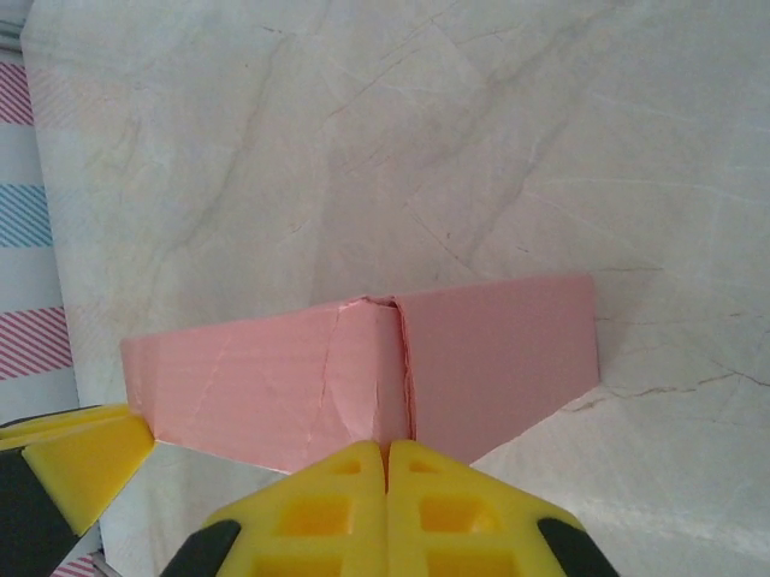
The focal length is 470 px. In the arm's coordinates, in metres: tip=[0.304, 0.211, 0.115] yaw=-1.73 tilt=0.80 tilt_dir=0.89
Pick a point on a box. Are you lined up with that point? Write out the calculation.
Box: pixel (265, 373)
Spot straight below the gripper: (456, 431)
Gap right in the picture ≈ -0.047 m
Gap up in the picture ≈ 0.011 m
Picture right, in the arm's axes = (cos(yaw), sin(yaw)) = (cos(-1.73), sin(-1.73)) = (-0.159, -0.987)
Picture up, in the arm's axes = (-sin(yaw), cos(yaw)) = (0.987, -0.159)
Move = gap right * picture right + gap up * picture up = -0.047 * (-0.159, -0.987) + 0.011 * (0.987, -0.159) = (0.018, 0.045) m
Goal = tip + move = (0.304, 0.211) + (0.018, 0.045) = (0.322, 0.256) m
Length of the move = sqrt(0.018^2 + 0.045^2) = 0.048 m
Lined up (within 0.02 m)? 0.048 >= 0.02, so no
